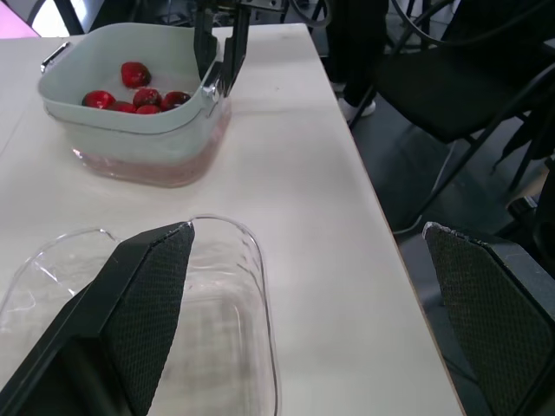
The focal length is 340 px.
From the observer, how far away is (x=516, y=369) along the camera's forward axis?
0.064 m

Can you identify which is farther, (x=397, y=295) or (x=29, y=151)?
(x=29, y=151)

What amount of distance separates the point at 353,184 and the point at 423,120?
0.717 meters

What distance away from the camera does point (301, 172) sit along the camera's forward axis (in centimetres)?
36.2

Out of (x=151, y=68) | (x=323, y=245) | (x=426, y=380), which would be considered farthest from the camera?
(x=151, y=68)

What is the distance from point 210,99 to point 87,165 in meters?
0.161

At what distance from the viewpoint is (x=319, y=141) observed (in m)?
0.394

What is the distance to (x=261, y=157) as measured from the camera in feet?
1.227

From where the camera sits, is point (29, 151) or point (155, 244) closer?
point (155, 244)

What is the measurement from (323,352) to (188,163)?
0.668 feet

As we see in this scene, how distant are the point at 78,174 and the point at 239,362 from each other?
0.843ft

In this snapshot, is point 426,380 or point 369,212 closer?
point 426,380

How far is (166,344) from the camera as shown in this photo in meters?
0.078

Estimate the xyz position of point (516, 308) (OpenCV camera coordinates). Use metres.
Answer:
(0.046, 0.020, 0.064)

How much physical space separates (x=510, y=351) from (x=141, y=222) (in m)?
0.305

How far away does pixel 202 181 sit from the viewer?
0.350m

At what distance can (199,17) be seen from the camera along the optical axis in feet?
0.977

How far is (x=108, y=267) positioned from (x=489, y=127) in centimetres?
110.3

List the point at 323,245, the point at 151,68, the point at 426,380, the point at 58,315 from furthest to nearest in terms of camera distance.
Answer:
1. the point at 151,68
2. the point at 323,245
3. the point at 426,380
4. the point at 58,315

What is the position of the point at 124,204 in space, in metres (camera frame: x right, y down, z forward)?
(-0.149, -0.001, 0.329)

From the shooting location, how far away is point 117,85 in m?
0.392

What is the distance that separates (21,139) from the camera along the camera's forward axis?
38.6cm

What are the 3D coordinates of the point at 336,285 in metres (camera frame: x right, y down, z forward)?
(0.048, 0.066, 0.281)
